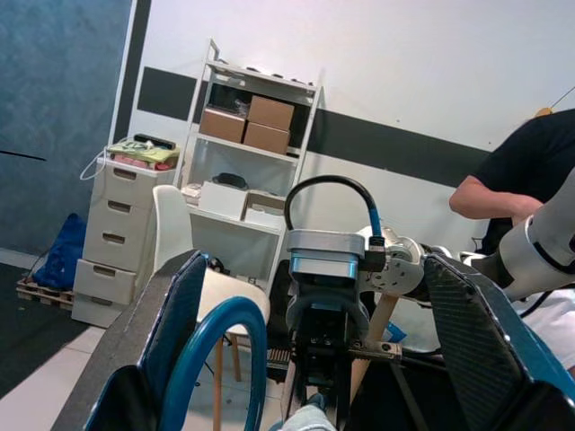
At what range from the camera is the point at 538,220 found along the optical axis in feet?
1.011

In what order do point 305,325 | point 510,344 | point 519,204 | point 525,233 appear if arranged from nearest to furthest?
point 510,344, point 305,325, point 525,233, point 519,204

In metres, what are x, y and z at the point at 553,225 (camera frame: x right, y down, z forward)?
(0.207, 0.009, 0.289)

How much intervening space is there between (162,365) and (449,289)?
0.070 meters

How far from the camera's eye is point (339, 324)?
0.750ft

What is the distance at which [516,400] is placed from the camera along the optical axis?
0.210ft

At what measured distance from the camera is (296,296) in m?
0.235

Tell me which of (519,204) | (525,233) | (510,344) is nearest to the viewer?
(510,344)

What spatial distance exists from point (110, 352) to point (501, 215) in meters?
1.069

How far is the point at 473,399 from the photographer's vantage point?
76 mm

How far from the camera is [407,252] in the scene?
1.203ft

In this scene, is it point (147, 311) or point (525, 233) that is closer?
point (147, 311)

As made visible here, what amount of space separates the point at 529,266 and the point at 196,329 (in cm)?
32.0

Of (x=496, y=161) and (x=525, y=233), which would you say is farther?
(x=496, y=161)

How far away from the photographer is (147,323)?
71 mm

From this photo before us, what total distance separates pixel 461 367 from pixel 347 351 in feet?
0.501

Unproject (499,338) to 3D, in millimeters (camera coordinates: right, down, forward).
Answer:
(40, 24, 71)

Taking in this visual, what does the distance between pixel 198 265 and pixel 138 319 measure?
0.027 meters

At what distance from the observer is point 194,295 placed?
9.1cm

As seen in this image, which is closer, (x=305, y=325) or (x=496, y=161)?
(x=305, y=325)

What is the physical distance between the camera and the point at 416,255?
0.376 meters

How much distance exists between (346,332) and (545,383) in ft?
0.560

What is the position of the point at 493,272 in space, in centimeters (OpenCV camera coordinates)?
(19.2, 5.5, 34.9)
